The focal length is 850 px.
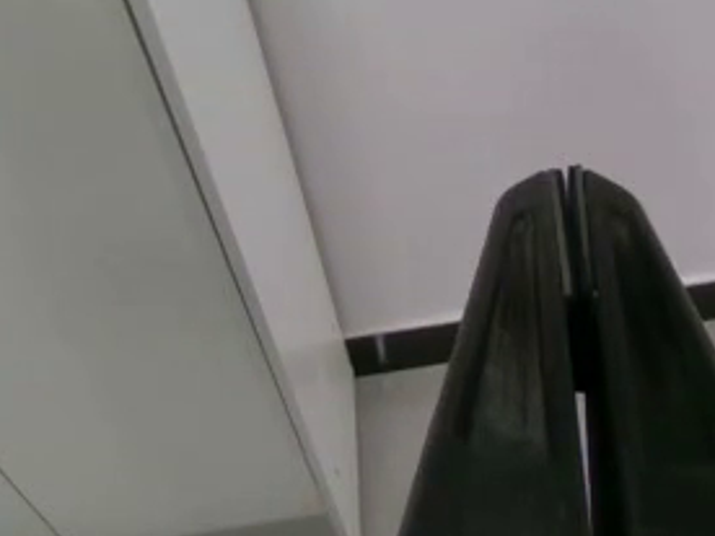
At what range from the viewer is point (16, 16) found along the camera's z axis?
0.59 m

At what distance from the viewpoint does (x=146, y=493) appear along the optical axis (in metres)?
1.04

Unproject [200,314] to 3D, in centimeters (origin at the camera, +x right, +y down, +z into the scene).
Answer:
(-13.8, 4.2, 81.4)

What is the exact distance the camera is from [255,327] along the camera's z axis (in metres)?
0.82

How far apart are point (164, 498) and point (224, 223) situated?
1.499 feet

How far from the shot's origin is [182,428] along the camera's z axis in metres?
0.94

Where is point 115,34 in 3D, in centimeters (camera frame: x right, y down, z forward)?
(-16.0, -15.9, 60.5)

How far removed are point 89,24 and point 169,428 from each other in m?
0.48

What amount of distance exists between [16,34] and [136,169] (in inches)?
5.06

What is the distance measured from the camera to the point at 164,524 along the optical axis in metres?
1.10

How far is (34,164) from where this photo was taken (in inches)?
26.86

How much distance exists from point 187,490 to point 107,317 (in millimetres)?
316

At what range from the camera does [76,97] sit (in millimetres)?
640

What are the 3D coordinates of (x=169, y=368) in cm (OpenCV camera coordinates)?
(-17.6, 9.7, 86.8)

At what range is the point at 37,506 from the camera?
1053 mm

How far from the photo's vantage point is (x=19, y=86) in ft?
2.07
